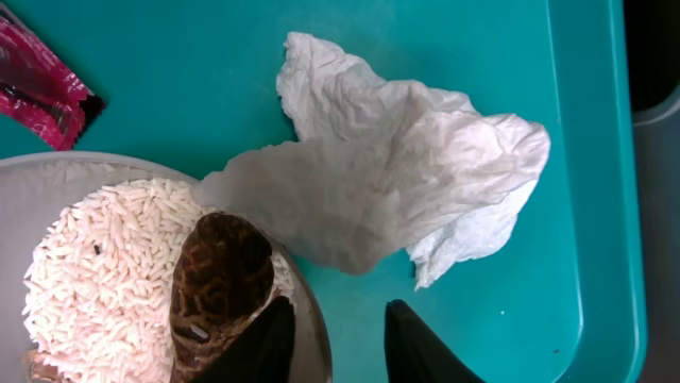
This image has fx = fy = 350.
<question>Find the distance between the point at (429, 98) and the camera. Measure in cm.</question>
<answer>~9.3 centimeters</answer>
<question>How far from the camera would you say the point at (214, 92) is? Measure in cm.</question>
<answer>~12.5 centimeters</answer>
<question>Depth of the point at (235, 193) from the viewer? Measure in cm.</question>
<answer>~10.4 centimeters</answer>
<question>The point at (466, 231) — depth? Measure in cm.</question>
<answer>~12.4 centimeters</answer>
<question>In three-dimensional space, how far apart are the point at (214, 92) and the point at (200, 16)? Measure in cm.</question>
<answer>~2.6 centimeters</answer>
<question>What's the camera's distance to the point at (200, 16)? Measure in cm.</question>
<answer>~12.0 centimeters</answer>
<question>The point at (125, 350) — depth? Measure in cm.</question>
<answer>~11.9 centimeters</answer>
